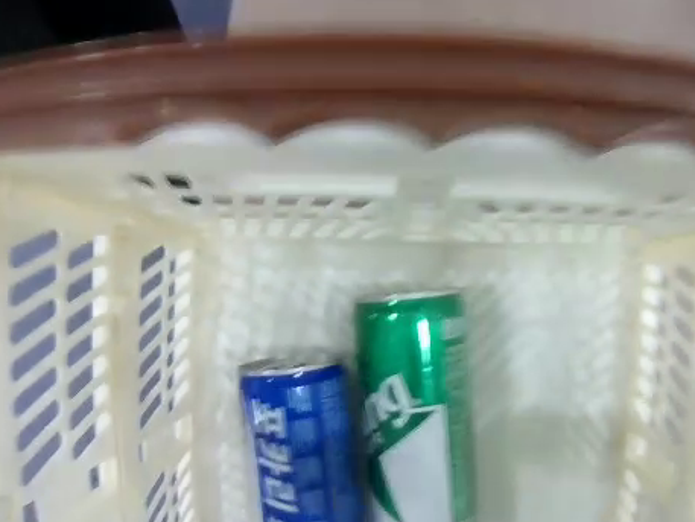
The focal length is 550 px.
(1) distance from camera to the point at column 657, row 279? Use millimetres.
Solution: 244 millimetres or so.
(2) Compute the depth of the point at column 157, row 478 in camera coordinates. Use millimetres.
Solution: Approximately 228 millimetres.
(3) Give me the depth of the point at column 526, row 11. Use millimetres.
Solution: 242 millimetres or so.
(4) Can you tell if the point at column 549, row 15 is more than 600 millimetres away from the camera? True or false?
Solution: False.
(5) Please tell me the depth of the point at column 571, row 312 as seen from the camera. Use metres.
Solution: It's 0.271 metres away.
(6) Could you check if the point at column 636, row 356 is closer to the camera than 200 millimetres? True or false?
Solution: False.
